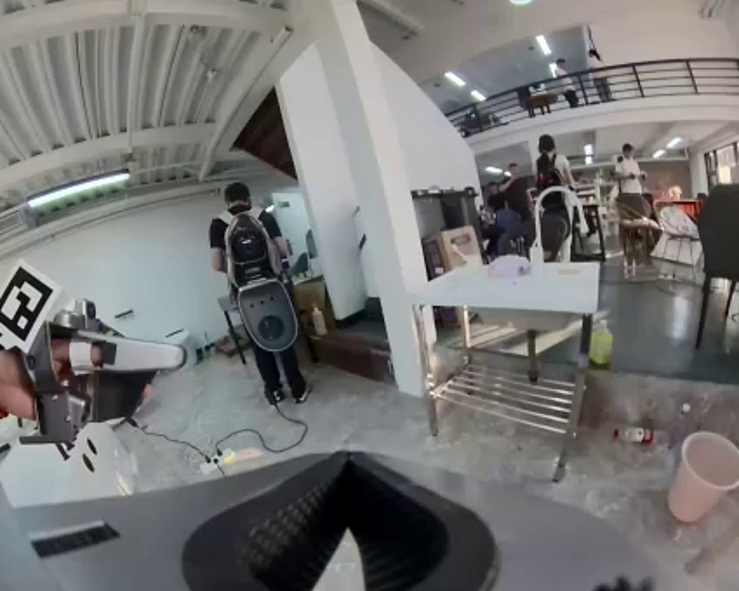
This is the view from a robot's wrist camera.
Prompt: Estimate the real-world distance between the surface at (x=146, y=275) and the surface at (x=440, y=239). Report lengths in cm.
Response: 402.5

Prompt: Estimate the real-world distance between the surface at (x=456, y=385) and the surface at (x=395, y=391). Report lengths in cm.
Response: 59.1

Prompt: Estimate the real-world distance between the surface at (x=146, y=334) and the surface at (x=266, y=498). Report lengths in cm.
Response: 451.1

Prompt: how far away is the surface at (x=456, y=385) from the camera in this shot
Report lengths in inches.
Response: 52.6

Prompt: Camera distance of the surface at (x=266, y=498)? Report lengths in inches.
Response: 2.4

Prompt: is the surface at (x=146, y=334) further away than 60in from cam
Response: Yes.

